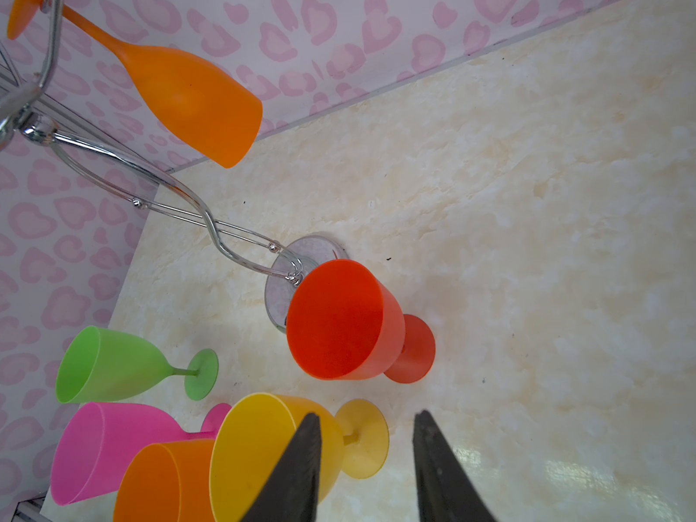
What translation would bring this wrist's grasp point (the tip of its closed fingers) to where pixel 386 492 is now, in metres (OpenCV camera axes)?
(0.037, 0.176, 0.208)

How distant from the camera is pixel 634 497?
0.216 m

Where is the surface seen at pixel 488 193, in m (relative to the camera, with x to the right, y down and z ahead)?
(0.179, -0.080, 0.361)

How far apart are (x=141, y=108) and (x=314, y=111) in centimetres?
38.9

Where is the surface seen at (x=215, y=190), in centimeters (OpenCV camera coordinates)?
(-29.5, -14.8, 67.4)

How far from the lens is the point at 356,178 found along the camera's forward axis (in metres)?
0.479

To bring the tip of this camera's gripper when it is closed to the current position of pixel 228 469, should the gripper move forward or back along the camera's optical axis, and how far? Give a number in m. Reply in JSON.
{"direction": "forward", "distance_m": 0.132}

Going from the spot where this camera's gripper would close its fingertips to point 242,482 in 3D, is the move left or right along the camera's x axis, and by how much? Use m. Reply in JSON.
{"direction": "left", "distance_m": 0.085}

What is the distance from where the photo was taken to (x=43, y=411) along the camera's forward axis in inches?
25.49

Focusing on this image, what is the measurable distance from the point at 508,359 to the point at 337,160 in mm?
389

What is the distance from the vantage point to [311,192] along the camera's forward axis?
1.704ft

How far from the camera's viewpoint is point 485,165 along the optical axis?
0.376 metres

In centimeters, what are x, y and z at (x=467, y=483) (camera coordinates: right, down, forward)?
(2.7, 4.7, 6.4)

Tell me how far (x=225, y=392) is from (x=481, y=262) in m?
0.410

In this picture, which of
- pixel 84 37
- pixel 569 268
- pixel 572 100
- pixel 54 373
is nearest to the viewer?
pixel 569 268

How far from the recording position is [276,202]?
55.7 centimetres

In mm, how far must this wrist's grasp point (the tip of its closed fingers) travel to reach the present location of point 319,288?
155

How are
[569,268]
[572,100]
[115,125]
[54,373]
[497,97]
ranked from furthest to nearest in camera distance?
1. [115,125]
2. [54,373]
3. [497,97]
4. [572,100]
5. [569,268]

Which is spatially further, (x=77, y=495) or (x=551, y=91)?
(x=551, y=91)

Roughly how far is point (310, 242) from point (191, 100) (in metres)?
0.225

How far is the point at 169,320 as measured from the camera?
586 millimetres

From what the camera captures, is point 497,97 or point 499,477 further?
point 497,97

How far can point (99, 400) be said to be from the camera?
0.356 meters

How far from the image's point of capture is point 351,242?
1.441 ft

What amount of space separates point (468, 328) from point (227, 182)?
575 mm

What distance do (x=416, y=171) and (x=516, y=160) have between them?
0.131 m
